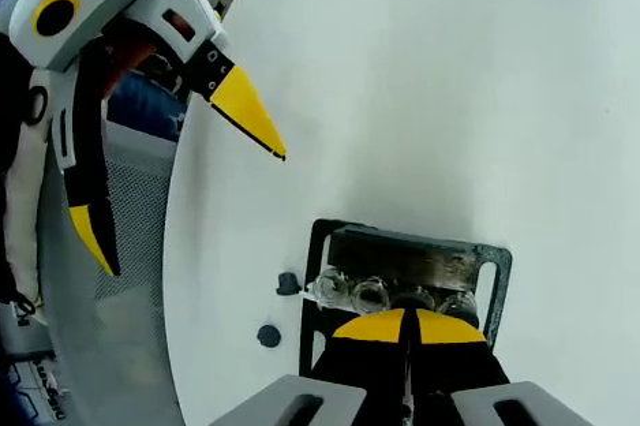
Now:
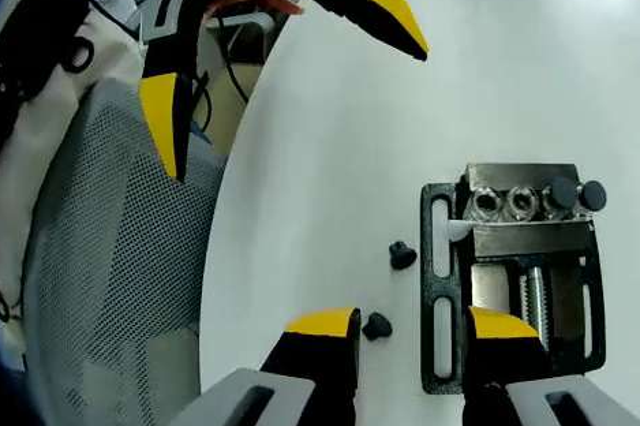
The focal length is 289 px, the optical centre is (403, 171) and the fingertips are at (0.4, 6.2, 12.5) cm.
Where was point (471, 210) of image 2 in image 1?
[317, 286]
